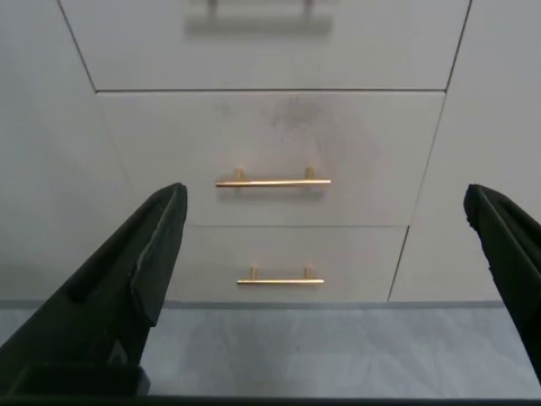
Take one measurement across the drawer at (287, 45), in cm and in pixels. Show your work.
Real size ≈ 38.0 cm
Opposite edges: (79, 45), (457, 45)
Apparent size = 457 − 79 = 378 px
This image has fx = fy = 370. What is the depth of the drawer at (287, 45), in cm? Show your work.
Distance = focal length × real size ÷ apparent size = 370 × 38.0 ÷ 378 = 37.2 cm
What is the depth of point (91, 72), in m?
0.392
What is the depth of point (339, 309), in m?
0.770
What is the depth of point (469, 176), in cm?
48.6
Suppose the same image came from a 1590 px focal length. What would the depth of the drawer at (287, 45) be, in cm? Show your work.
Distance = focal length × real size ÷ apparent size = 1590 × 38.0 ÷ 378 = 159.8 cm
